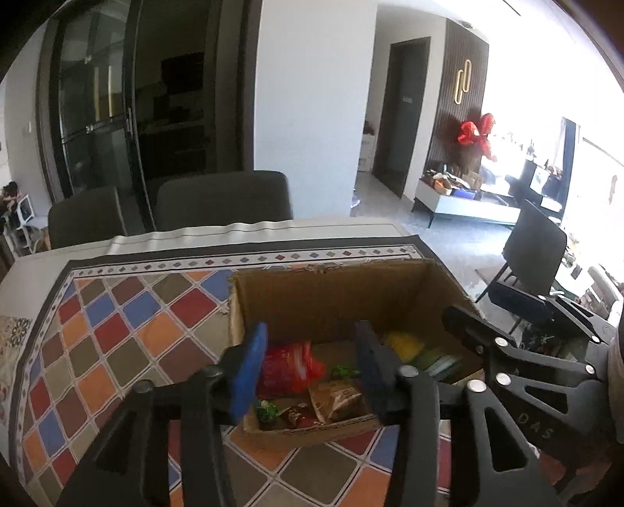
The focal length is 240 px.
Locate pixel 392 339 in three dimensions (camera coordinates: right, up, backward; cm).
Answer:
(12.6, -11.1, -33.4)

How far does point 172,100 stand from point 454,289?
143.08 inches

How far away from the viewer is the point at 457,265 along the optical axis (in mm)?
1770

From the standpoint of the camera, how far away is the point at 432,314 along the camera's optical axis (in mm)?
269

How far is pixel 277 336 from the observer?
0.953 feet

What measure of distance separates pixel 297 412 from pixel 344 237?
1.365 ft

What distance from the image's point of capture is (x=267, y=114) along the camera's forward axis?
3.374ft

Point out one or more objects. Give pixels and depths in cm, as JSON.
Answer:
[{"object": "red bag", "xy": [288, 366], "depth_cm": 25.5}, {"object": "brown packet", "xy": [338, 397], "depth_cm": 24.5}, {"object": "cardboard box", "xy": [312, 296], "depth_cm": 25.4}]

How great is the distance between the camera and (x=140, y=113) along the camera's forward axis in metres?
2.200

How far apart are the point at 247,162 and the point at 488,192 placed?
111.44 inches

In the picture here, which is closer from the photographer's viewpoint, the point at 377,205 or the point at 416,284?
the point at 416,284

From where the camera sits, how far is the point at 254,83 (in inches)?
35.51

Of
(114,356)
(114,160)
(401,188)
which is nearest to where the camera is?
(114,356)

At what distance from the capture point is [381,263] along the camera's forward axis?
0.248m

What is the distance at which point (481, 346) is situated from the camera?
9.6cm

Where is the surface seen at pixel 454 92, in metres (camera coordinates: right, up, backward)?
(1.448, 1.722, -1.585)

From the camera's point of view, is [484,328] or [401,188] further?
[401,188]

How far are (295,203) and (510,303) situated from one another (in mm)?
1355
